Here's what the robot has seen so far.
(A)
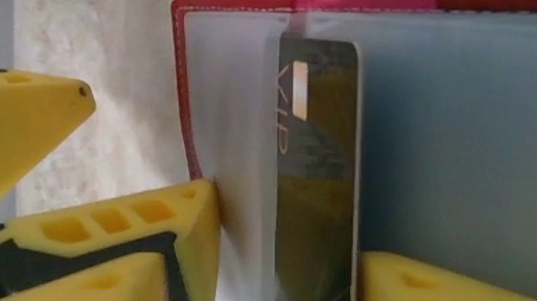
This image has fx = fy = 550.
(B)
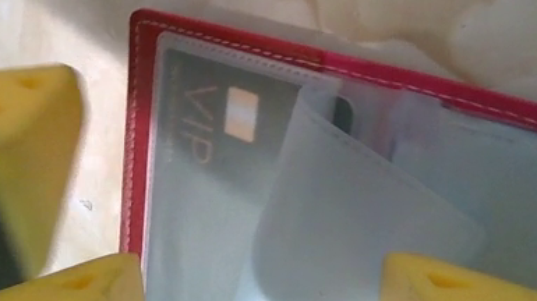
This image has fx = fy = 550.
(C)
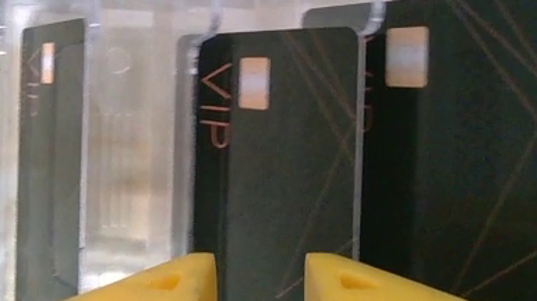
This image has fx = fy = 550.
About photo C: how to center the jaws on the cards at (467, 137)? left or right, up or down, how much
0.032 m right; 0.026 m up
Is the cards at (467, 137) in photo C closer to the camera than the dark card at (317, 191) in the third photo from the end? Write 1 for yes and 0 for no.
1
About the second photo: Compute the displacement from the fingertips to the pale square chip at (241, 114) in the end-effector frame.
0.004 m left; 0.007 m up; 0.044 m forward
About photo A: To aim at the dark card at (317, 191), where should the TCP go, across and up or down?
0.011 m right; 0.005 m up
